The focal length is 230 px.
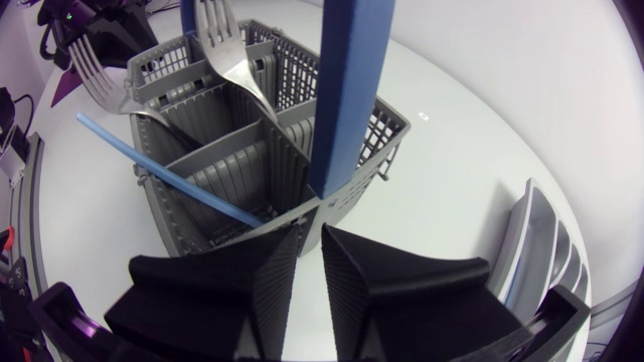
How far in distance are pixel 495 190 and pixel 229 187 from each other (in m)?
0.368

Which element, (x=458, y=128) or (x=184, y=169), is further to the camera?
(x=458, y=128)

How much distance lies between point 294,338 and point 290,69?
251mm

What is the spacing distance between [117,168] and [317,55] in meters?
0.274

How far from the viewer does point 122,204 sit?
0.190 m

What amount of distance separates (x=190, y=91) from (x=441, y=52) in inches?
23.03

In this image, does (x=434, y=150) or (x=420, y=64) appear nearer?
(x=434, y=150)

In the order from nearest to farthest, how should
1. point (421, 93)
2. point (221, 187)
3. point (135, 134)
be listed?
1. point (135, 134)
2. point (221, 187)
3. point (421, 93)

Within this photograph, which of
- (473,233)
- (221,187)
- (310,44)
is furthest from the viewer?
(310,44)

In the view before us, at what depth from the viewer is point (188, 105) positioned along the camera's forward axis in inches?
6.65

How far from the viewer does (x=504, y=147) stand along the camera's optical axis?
1.140ft

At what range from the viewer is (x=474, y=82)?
1.466 feet

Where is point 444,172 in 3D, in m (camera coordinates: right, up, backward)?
(0.181, -0.004, -0.279)

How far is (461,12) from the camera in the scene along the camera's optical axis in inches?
14.28

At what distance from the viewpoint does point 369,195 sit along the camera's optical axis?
0.242 metres

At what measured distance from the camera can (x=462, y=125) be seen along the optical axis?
35.5 cm

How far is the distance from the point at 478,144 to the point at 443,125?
8.2 cm

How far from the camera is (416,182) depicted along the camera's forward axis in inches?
10.30

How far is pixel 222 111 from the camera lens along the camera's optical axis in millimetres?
194

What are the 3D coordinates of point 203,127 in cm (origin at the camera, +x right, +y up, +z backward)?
(-9.9, 3.9, -19.0)

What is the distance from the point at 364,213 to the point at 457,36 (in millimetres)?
516

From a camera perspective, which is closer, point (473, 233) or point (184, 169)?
point (184, 169)

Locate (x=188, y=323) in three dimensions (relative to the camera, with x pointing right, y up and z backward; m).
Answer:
(-0.025, -0.031, -0.033)
